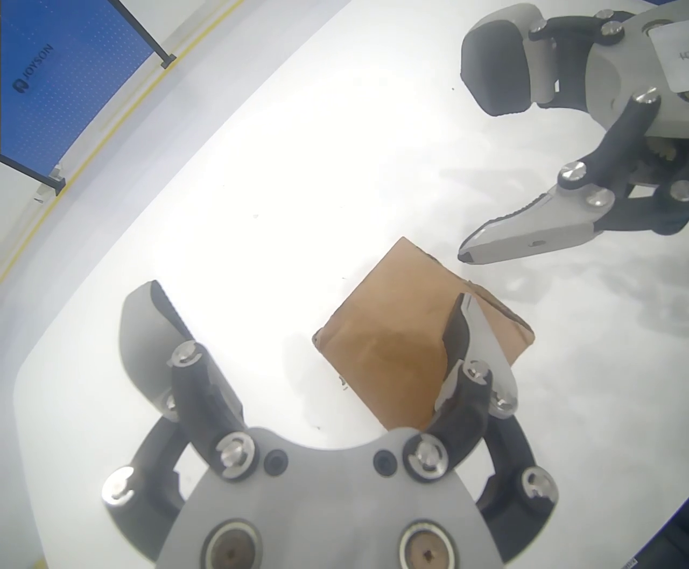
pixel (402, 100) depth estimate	27.7 cm
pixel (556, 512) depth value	14.6 cm
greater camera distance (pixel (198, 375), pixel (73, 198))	Pixel (73, 198)
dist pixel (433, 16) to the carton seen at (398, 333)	41.2 cm
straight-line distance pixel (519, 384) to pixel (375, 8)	50.0 cm
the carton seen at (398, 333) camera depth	12.9 cm
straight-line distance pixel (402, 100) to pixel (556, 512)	37.8 cm
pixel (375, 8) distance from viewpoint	34.2 cm
